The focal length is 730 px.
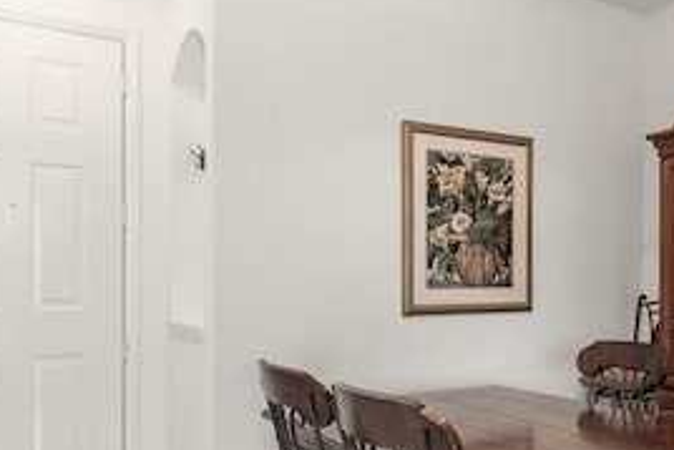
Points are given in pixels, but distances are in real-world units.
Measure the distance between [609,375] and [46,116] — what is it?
2.84 metres

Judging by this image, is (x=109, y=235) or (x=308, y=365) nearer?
(x=308, y=365)

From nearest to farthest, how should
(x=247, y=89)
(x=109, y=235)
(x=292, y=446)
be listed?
(x=292, y=446), (x=247, y=89), (x=109, y=235)

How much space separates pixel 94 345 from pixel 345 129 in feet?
5.34

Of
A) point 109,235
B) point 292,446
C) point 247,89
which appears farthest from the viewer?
point 109,235

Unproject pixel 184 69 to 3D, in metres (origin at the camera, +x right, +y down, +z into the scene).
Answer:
(-0.67, -0.73, 3.86)

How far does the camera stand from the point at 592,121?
396cm

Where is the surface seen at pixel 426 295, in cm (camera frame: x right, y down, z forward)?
(44, 34, 345)

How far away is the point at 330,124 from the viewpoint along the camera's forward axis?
3317 mm

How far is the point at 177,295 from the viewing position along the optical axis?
12.8 feet

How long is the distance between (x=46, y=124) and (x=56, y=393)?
126 centimetres

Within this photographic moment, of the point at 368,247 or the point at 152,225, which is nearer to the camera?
the point at 368,247

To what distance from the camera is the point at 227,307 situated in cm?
307

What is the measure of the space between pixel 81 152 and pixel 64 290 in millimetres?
661

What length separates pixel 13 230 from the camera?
12.4ft

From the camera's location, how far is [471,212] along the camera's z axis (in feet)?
11.7

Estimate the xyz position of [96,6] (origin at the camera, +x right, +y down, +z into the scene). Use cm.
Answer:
(-109, -103, 401)

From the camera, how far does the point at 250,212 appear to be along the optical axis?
10.3 feet

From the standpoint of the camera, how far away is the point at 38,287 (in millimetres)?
3792

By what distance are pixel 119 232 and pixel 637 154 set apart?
2.82 m

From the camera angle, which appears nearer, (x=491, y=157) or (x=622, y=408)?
(x=622, y=408)

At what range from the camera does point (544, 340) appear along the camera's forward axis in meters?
3.72

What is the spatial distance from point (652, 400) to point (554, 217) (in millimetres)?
1310
